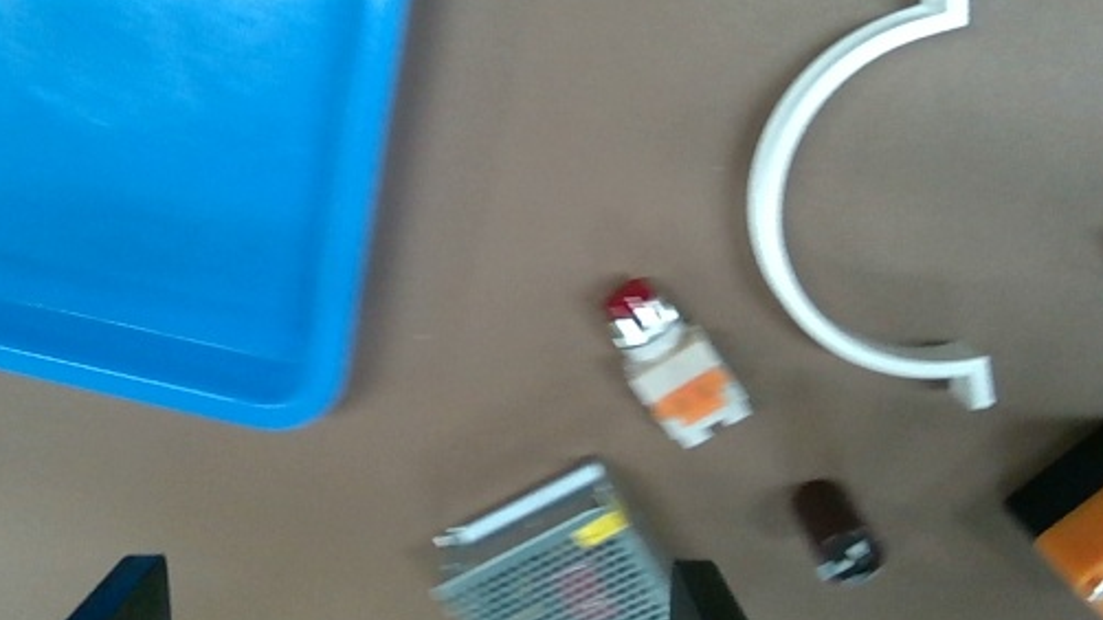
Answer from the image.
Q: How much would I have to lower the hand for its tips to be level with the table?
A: 25.5 centimeters
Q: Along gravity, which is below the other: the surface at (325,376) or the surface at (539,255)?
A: the surface at (539,255)
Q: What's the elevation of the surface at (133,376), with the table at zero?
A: 2.9 centimeters
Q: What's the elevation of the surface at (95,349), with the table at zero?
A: 1.9 centimeters
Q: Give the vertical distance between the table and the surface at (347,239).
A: 2.9 centimeters
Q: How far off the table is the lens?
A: 39.1 centimeters
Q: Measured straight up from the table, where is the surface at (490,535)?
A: 1.8 centimeters
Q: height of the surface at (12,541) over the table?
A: 0.0 centimeters
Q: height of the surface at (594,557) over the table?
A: 3.8 centimeters
